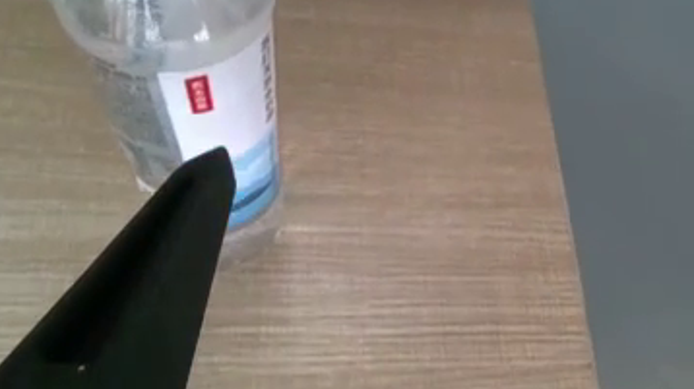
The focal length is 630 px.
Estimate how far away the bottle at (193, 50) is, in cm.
16.7
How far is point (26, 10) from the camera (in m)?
0.316
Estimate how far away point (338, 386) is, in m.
0.275
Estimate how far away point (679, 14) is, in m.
1.506
